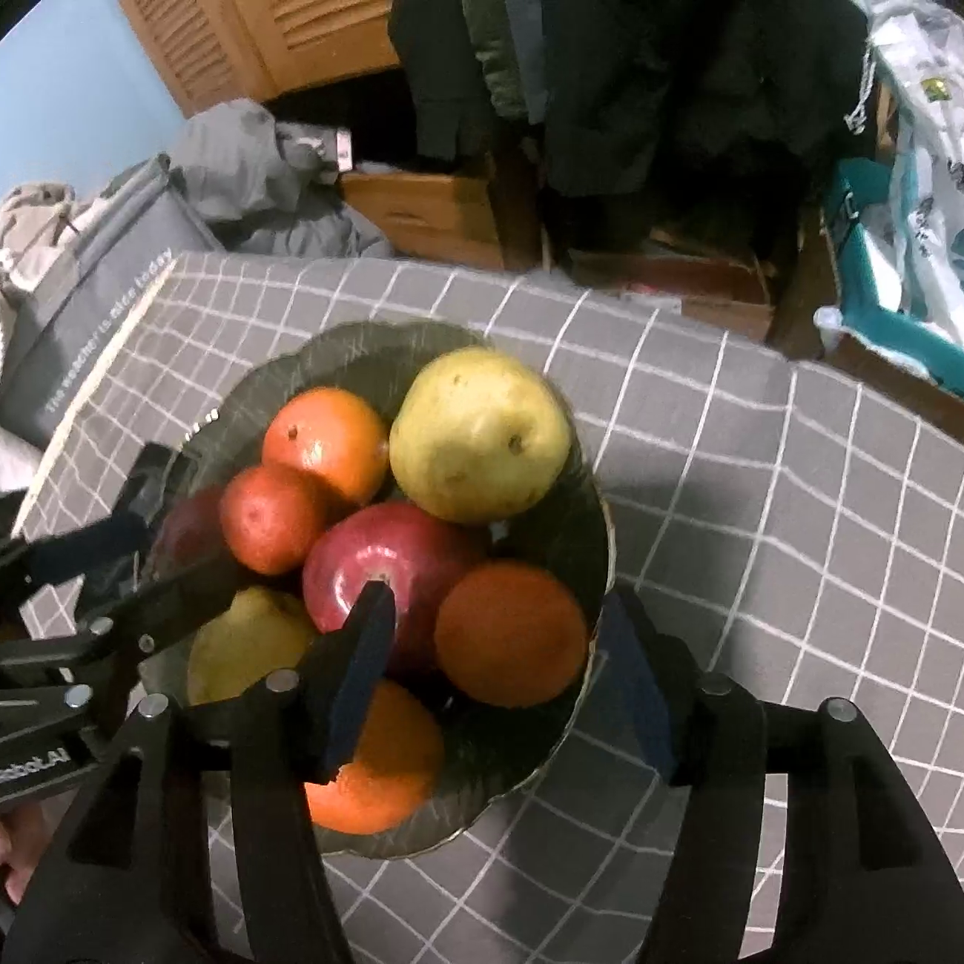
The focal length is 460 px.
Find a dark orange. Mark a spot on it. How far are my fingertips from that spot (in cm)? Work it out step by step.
Where the fingertips would meet: at (500, 606), depth ≈ 12.9 cm
Dark orange: at (507, 631), depth ≈ 12.2 cm
Ahead = object depth - fingertip depth = 12.2 - 12.9 = -0.7 cm
Right of the fingertips ≈ 0.2 cm
Down from the fingertips ≈ 0.5 cm
Straight-line distance = √(ahead² + right² + down²) = √((-0.7)² + 0.2² + 0.5²) = 0.9 cm
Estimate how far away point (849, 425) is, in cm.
17.2
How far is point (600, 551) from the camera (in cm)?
14.3
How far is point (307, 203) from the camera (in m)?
0.649
